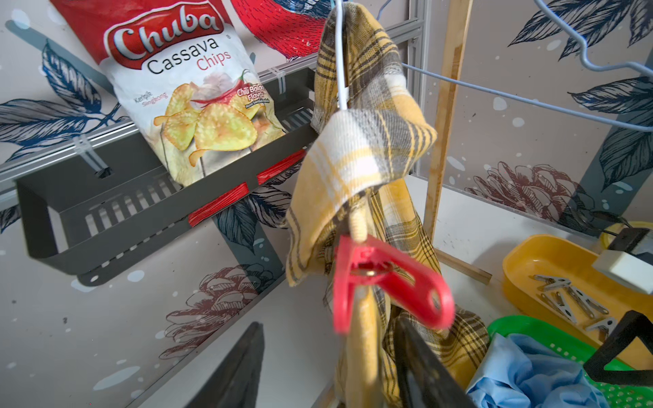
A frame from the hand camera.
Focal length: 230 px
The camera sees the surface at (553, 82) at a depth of 488 mm.
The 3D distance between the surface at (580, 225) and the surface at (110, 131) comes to 972 mm.
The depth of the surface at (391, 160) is 106 mm.
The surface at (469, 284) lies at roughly 489 mm from the camera.
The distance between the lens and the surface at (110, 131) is 287 mm.
